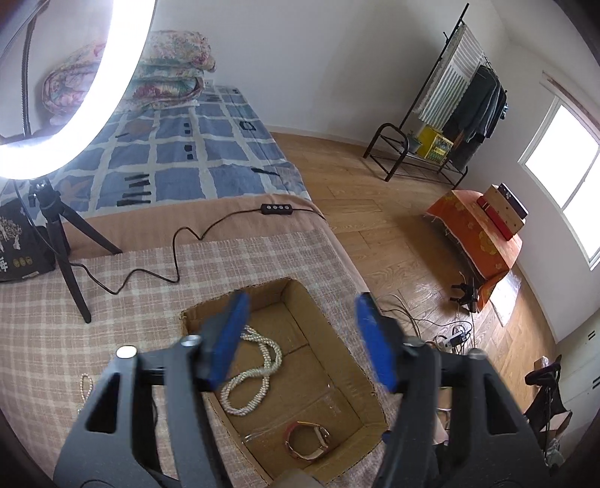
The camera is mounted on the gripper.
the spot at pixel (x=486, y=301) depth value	1.09 m
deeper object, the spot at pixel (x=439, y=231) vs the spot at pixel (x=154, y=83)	The spot at pixel (x=439, y=231)
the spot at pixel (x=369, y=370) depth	0.31 m
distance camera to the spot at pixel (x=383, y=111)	1.75 m
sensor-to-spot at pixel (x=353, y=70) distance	1.34 m
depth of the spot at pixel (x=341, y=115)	1.66 m
